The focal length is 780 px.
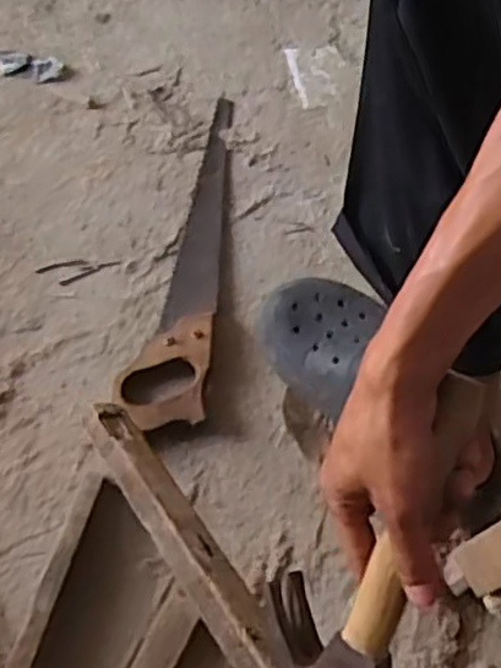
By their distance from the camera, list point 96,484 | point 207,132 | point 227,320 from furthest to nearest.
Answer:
1. point 207,132
2. point 227,320
3. point 96,484

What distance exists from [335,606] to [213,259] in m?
0.354

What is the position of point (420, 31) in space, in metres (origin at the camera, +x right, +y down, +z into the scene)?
(0.094, -0.166, 0.405)

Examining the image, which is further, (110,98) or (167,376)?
(110,98)

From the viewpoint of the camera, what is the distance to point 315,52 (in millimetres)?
940

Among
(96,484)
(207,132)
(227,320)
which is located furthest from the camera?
(207,132)

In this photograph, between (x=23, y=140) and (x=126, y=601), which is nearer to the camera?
(x=126, y=601)

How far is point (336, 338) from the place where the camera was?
0.724 m

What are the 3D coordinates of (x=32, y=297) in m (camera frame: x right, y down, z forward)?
(-0.230, -0.042, 0.842)

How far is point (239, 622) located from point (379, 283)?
0.262 meters

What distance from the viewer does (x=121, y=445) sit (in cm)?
61.7

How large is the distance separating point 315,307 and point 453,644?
1.010 ft

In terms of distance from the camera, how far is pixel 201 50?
37.73 inches

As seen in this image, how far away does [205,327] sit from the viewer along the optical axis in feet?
2.577

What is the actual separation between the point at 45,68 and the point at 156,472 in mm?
576

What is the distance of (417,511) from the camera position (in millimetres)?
434

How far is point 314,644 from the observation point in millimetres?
515

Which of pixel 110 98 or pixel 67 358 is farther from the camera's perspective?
pixel 110 98

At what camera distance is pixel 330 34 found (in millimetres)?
950

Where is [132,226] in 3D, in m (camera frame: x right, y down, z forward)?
(-0.130, -0.121, 0.862)

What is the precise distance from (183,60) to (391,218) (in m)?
0.497

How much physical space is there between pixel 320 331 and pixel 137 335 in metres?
0.201

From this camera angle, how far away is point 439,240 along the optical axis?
0.398 metres
